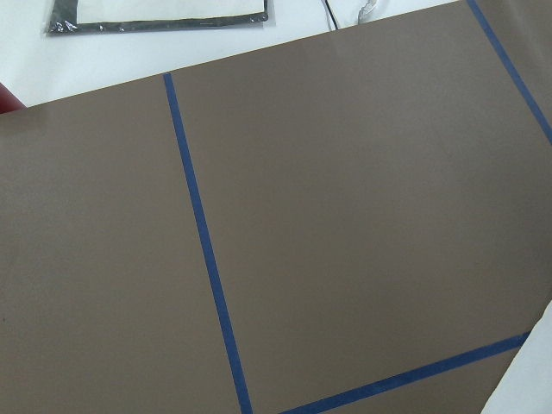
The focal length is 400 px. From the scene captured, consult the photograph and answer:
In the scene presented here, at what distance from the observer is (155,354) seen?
1.255 ft

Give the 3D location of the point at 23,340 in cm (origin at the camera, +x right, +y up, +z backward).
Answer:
(-24.6, -12.8, -39.0)

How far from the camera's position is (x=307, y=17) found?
0.639 meters

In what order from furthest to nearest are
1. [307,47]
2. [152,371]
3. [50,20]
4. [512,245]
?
[50,20] > [307,47] > [512,245] > [152,371]

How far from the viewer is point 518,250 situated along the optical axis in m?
0.408

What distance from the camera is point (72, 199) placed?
0.437 metres

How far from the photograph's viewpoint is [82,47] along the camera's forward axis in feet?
2.075

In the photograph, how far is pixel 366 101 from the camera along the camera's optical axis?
1.542ft

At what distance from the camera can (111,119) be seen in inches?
18.48

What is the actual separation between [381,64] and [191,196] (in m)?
0.277

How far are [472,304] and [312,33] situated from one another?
45.7 centimetres

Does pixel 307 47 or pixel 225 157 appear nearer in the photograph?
pixel 225 157

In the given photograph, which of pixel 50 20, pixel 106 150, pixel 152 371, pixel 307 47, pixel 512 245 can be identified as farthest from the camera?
pixel 50 20

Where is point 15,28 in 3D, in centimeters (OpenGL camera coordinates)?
(-42.5, 29.5, -64.9)

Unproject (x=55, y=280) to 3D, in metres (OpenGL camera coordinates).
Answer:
(-0.225, -0.073, -0.408)

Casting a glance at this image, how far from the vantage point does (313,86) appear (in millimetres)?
478

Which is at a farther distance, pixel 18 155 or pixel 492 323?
pixel 18 155

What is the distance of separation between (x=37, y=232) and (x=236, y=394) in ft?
0.879

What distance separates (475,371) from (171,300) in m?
0.297

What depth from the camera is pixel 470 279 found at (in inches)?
15.73

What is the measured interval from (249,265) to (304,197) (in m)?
0.094

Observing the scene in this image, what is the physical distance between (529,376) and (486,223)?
0.487ft

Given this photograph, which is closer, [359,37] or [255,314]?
[255,314]
